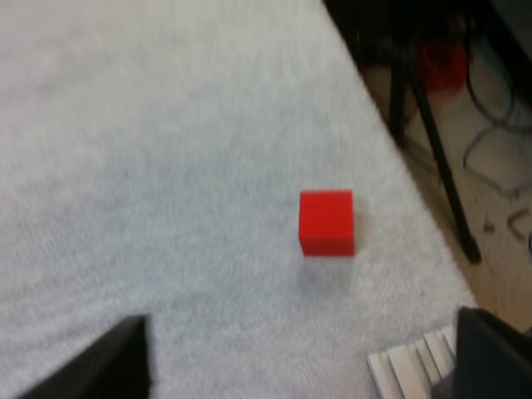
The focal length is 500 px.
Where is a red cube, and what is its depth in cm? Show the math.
Position in the image: (326, 221)
Edge pixels: (326, 190), (326, 255)
Span in the image = 255 - 190 = 65 px
True span ≈ 4.2 cm
Distance from the camera = focal length * true span / span in the image = 500 * 4.2 / 65 = 32.3 cm
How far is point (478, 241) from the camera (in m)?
1.157
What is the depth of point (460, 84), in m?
1.355
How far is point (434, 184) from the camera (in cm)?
121.2
